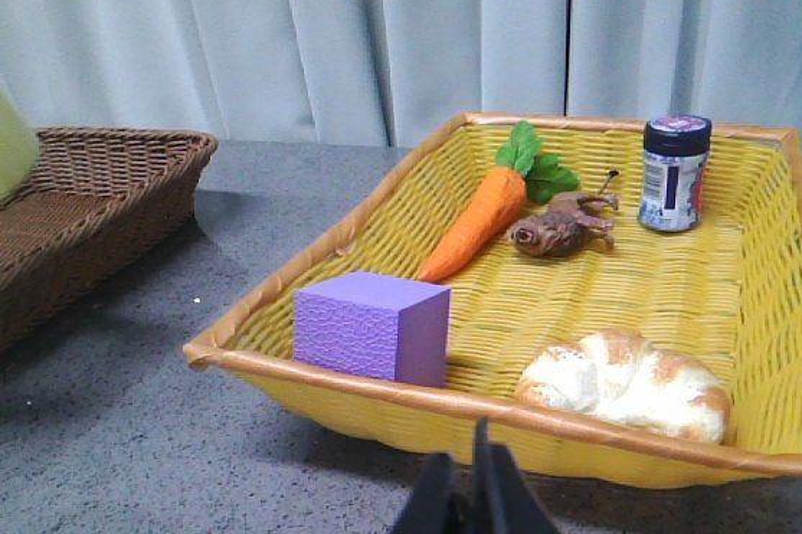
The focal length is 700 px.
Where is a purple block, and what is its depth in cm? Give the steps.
Position in the image: (363, 323)
Opposite edges: (294, 312), (445, 336)
Size in pixels = √((445 - 294)² + (336 - 312)²) = 153 px
Real size ≈ 7.9 cm
Distance from the camera = focal length × real size / size in pixels = 700 × 7.9 / 153 = 36.1 cm
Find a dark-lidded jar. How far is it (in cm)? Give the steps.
Position in the image: (677, 140)
Opposite edges: (671, 231), (679, 115)
Size in pixels = √((679 - 671)² + (231 - 115)²) = 116 px
Real size ≈ 8.6 cm
Distance from the camera = focal length × real size / size in pixels = 700 × 8.6 / 116 = 51.9 cm
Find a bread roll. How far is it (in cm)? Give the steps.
Position in the image: (622, 380)
Opposite edges: (537, 356), (729, 401)
Size in pixels = √((729 - 537)² + (401 - 356)²) = 197 px
Real size ≈ 9.0 cm
Distance from the camera = focal length × real size / size in pixels = 700 × 9.0 / 197 = 32.0 cm
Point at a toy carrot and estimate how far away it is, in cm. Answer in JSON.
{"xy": [523, 174], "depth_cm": 57.3}
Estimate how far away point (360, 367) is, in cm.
34.1
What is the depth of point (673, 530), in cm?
32.4
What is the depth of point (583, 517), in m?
0.333
